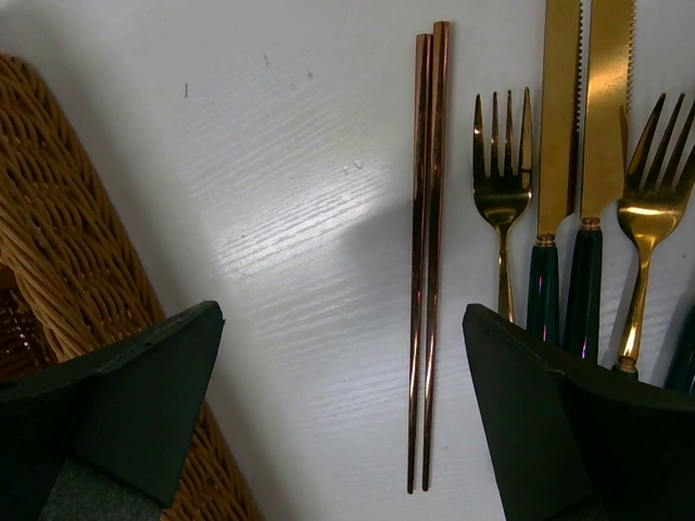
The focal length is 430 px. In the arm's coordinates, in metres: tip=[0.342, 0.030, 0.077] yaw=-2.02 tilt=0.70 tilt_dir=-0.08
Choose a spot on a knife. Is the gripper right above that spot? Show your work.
Knife: at (611, 38)
Where the gripper would land: (384, 269)
Offset right in the image ~ 0.087 m
Offset up in the image ~ 0.098 m
Image right, in the arm's axes = (cos(yaw), sin(yaw)) = (cos(-2.02), sin(-2.02)) = (-0.434, -0.901)
Image up, in the arm's axes = (-sin(yaw), cos(yaw)) = (0.901, -0.434)
Move = offset right * image right + offset up * image up = 0.087 * (-0.434, -0.901) + 0.098 * (0.901, -0.434) = (0.051, -0.121) m
Goal = tip + move = (0.342, 0.030) + (0.051, -0.121) = (0.393, -0.091) m
Distance to move = sqrt(0.051**2 + (-0.121)**2) = 0.131 m
Lined up (within 0.02 m)? 0.131 >= 0.02, so no
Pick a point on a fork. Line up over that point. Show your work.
Fork: at (501, 192)
Where the gripper would land: (384, 269)
Offset right in the image ~ 0.051 m
Offset up in the image ~ 0.039 m
Image right, in the arm's axes = (cos(yaw), sin(yaw)) = (cos(-2.02), sin(-2.02)) = (-0.434, -0.901)
Image up, in the arm's axes = (-sin(yaw), cos(yaw)) = (0.901, -0.434)
Move = offset right * image right + offset up * image up = 0.051 * (-0.434, -0.901) + 0.039 * (0.901, -0.434) = (0.013, -0.063) m
Goal = tip + move = (0.342, 0.030) + (0.013, -0.063) = (0.355, -0.033) m
Distance to move = sqrt(0.013**2 + (-0.063)**2) = 0.064 m
Already lined up (within 0.02 m)? 0.064 >= 0.02, so no
